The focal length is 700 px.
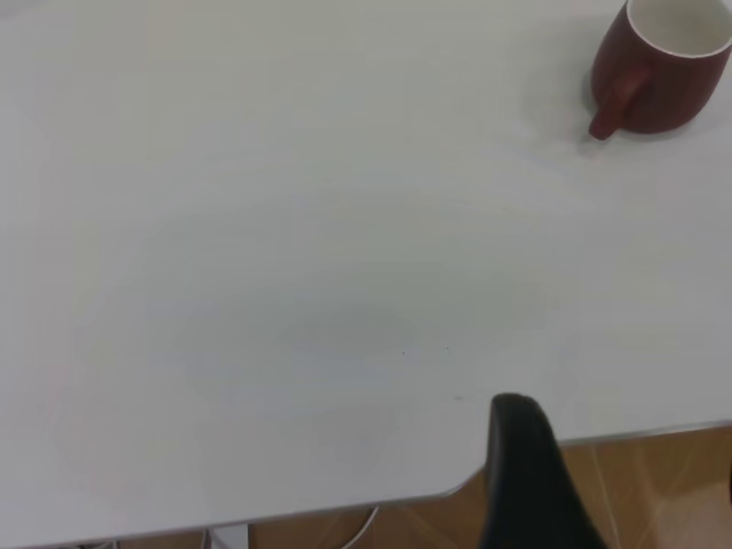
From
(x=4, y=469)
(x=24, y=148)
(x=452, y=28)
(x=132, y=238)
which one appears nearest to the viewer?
(x=4, y=469)

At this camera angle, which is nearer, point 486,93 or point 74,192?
point 74,192

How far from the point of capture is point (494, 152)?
56.8 centimetres

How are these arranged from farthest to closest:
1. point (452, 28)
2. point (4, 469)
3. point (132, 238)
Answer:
point (452, 28) > point (132, 238) > point (4, 469)

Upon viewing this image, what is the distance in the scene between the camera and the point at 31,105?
592mm

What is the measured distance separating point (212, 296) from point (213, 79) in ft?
0.672

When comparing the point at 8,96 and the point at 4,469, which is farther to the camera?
the point at 8,96

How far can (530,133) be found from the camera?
57.6cm

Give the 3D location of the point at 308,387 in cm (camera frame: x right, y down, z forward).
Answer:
(-4.5, 7.2, 48.5)

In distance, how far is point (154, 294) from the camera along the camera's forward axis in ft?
1.695

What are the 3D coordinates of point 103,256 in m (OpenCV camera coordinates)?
(-0.203, -0.020, 0.530)

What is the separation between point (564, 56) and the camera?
0.611 metres

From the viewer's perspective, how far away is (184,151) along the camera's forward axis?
57.1cm

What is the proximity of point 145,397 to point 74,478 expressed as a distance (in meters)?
0.066

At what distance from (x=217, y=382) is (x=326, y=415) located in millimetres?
80

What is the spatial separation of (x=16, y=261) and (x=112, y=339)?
10.2 cm

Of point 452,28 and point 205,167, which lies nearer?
point 205,167

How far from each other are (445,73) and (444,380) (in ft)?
0.901

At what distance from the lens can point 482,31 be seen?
62.4 centimetres

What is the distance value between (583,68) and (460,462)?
357 mm

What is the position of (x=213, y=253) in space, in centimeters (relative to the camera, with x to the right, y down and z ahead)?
(-12.1, -2.2, 53.1)

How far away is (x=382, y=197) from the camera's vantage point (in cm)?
55.1

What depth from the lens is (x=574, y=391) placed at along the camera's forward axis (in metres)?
0.483
